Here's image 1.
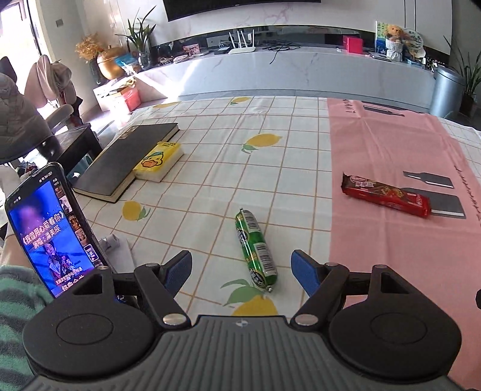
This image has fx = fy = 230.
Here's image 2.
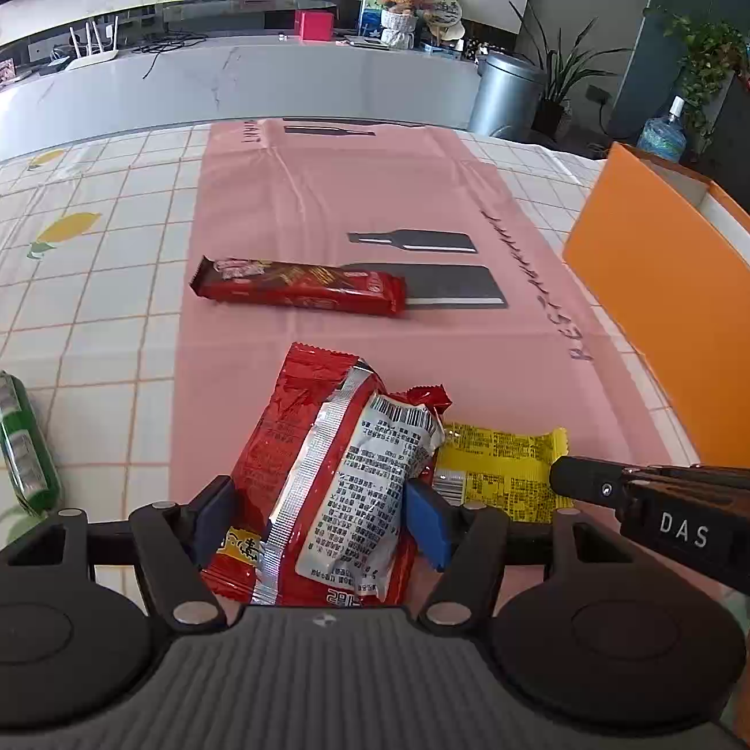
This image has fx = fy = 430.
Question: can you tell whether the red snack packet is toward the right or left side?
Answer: left

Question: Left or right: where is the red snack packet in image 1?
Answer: right

